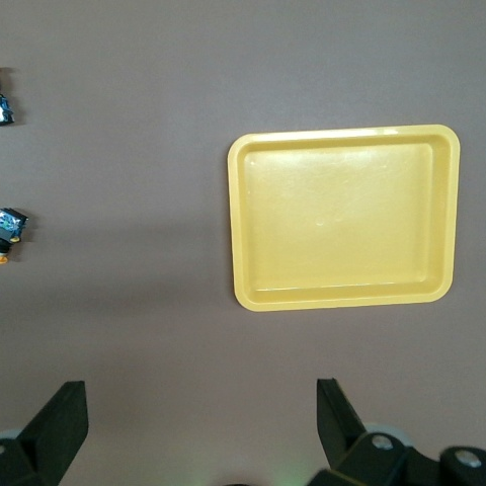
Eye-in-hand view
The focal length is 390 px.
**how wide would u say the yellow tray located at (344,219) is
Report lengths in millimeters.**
About 332 mm across.

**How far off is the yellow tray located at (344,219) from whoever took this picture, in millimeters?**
It's roughly 601 mm from the lens.

